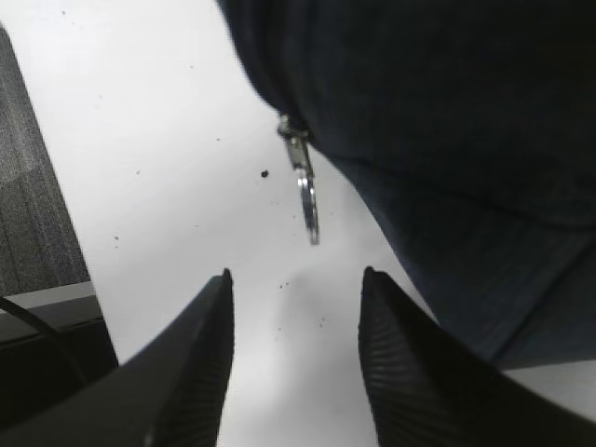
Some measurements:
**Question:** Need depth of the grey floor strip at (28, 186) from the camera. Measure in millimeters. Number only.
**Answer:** 1121

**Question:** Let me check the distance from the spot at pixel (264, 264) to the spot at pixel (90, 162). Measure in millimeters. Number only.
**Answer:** 95

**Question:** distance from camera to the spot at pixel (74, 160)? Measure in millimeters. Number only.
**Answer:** 206

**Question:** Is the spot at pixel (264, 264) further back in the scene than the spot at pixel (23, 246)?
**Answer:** nope

